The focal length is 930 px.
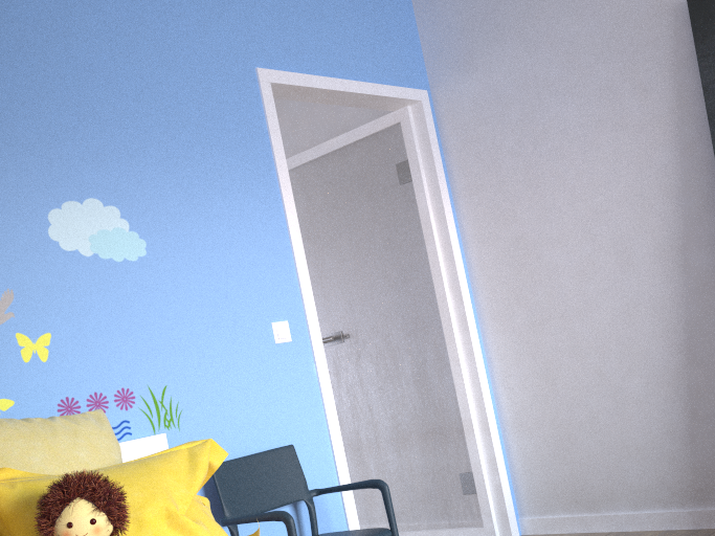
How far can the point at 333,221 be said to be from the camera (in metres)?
4.77

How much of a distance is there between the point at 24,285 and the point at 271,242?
3.31 feet

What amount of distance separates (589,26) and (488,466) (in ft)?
6.44

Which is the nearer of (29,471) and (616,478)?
(29,471)

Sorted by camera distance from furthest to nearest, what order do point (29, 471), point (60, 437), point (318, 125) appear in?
point (318, 125) → point (60, 437) → point (29, 471)

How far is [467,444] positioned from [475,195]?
1157 mm

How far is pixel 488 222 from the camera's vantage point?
4273 mm

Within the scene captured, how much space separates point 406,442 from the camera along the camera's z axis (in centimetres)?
451

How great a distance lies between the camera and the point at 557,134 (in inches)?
157

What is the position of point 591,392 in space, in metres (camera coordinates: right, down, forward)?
(1.01, 0.53, 3.93)

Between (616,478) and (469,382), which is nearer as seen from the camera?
(616,478)

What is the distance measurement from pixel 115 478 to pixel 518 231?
8.41 ft

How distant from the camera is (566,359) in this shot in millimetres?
4011

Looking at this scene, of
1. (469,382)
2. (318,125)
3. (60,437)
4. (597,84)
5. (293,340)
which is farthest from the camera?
(318,125)

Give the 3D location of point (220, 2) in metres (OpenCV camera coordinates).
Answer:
(-0.53, -1.01, 3.66)

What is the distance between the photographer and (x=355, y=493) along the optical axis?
4.74 meters

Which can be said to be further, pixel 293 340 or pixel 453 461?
pixel 453 461

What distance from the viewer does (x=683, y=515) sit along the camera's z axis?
12.0 feet

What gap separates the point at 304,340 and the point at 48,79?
4.21 feet

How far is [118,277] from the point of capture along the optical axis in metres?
3.06

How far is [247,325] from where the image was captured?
338 cm

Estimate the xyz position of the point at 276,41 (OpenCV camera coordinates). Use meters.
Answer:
(-0.32, -0.91, 3.83)

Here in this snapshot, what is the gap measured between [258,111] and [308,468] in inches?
54.7
